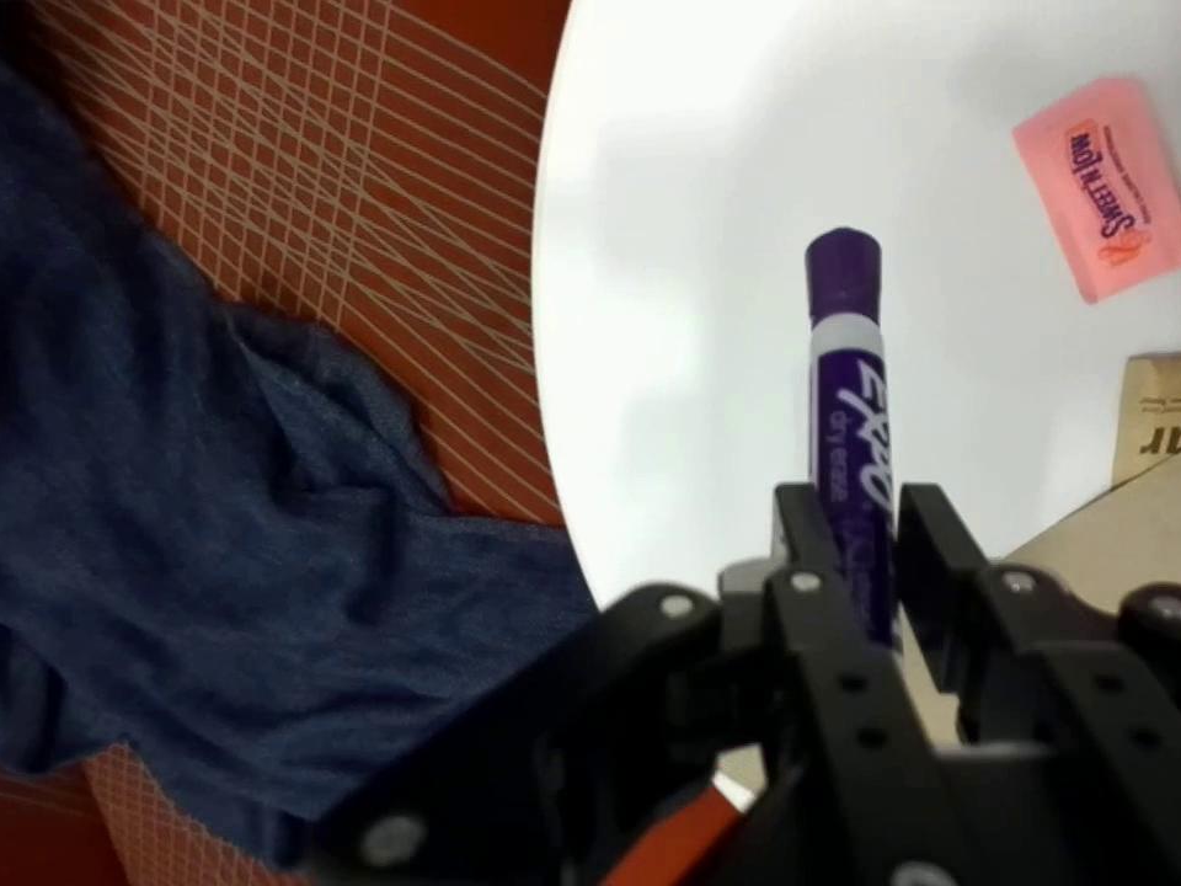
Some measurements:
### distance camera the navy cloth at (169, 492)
59.2 cm

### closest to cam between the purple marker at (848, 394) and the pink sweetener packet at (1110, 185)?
The purple marker

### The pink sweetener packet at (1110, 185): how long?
6.3 cm

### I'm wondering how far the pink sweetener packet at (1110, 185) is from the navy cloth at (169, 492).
57.7 cm

